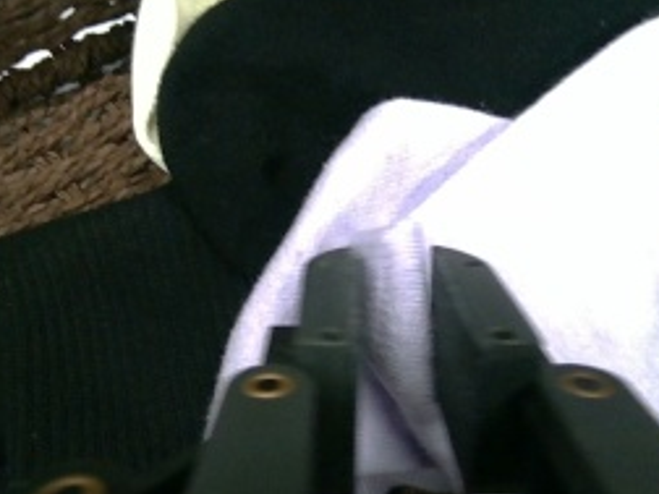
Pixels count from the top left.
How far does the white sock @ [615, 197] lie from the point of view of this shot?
0.109 m.
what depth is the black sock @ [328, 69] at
0.144 m.
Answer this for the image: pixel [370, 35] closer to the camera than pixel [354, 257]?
No.
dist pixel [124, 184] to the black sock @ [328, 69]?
0.065 m.
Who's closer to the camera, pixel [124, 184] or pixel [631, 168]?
Pixel [631, 168].
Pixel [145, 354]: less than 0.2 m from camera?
Yes.
